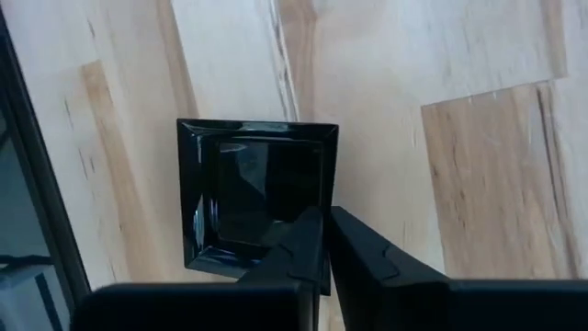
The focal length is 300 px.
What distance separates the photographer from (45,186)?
16.3 centimetres

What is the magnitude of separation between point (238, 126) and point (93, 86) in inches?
3.31

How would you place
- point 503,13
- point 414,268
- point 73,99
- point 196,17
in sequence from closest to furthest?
1. point 414,268
2. point 503,13
3. point 196,17
4. point 73,99

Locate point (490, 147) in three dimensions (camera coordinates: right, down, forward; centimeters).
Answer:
(6.8, -0.6, 10.7)

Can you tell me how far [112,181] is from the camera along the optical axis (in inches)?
5.89

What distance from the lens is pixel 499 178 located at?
0.107 metres

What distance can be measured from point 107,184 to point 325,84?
0.120m

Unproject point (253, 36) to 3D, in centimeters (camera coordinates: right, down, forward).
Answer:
(-1.9, -5.2, 11.9)

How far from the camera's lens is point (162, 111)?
136mm

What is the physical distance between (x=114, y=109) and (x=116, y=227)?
0.060m

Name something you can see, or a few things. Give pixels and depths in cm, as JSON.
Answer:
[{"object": "square plate", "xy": [247, 188], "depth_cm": 12.2}]

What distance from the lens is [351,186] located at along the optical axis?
12.0cm

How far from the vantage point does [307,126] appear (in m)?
0.111

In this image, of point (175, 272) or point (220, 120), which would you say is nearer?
point (220, 120)

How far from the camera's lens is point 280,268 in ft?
0.206

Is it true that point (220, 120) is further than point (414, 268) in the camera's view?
Yes

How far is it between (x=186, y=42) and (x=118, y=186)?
0.079m

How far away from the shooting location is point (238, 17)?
4.68 inches
